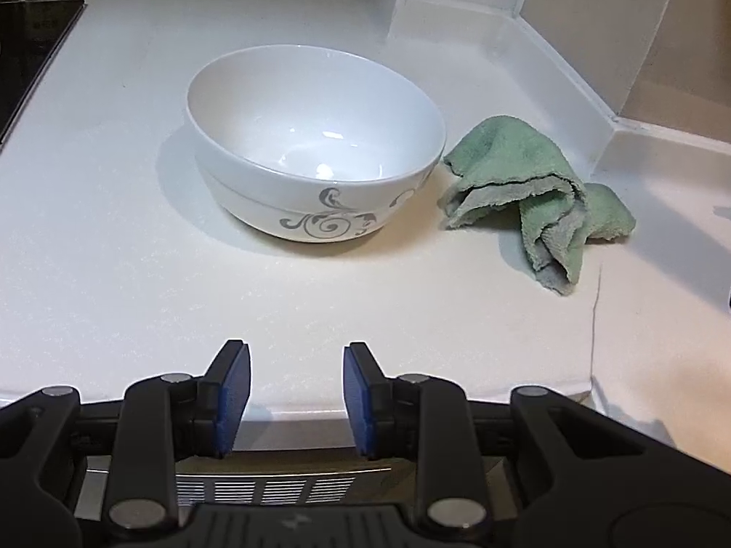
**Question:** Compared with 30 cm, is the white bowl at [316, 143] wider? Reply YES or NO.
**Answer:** NO.

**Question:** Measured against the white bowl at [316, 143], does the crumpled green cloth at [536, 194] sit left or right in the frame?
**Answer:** Right.

